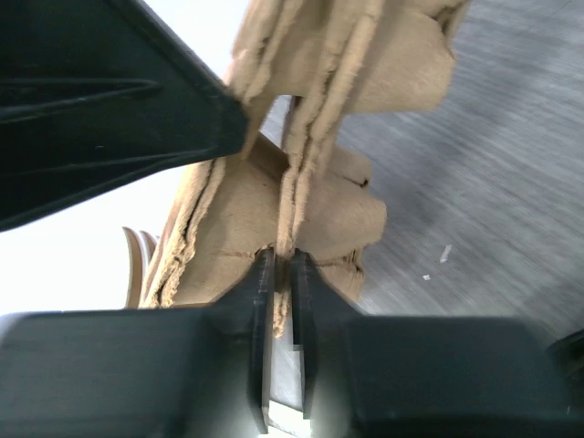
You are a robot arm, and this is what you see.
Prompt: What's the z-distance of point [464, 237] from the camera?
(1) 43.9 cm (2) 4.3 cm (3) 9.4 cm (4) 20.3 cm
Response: (4) 20.3 cm

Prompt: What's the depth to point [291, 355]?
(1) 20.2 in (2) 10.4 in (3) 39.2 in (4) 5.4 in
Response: (2) 10.4 in

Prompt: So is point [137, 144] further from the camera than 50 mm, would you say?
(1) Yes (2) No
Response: (1) Yes

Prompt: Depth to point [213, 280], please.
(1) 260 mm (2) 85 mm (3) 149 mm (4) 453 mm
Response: (3) 149 mm

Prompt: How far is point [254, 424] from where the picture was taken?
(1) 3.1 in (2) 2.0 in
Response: (1) 3.1 in

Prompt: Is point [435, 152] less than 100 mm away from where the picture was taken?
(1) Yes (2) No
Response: (2) No

